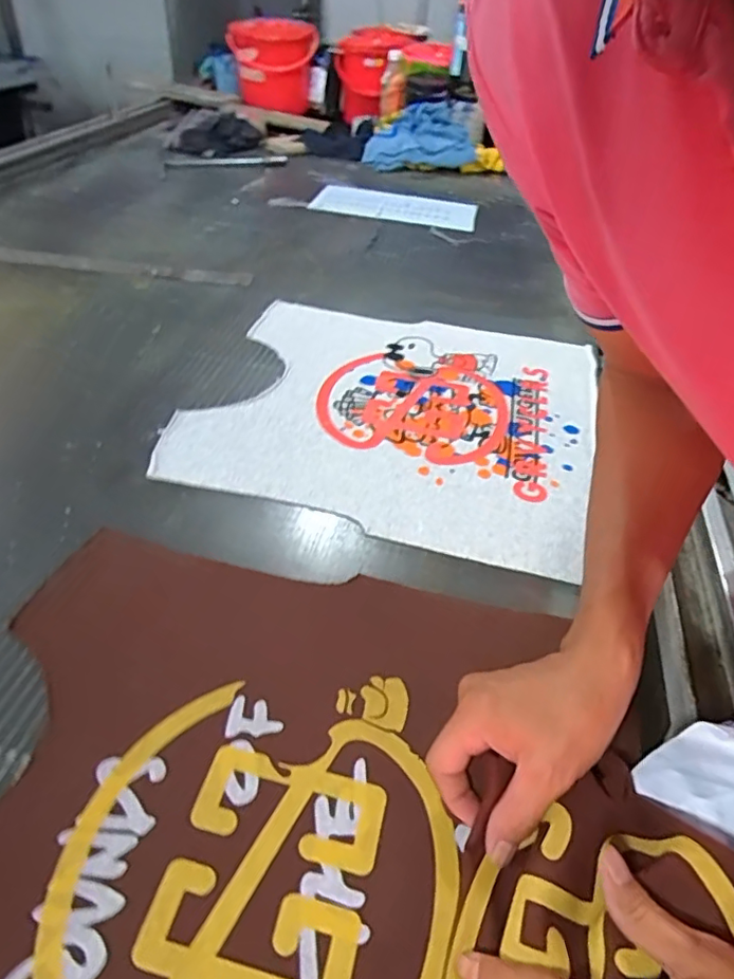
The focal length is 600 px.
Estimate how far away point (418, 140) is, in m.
1.35
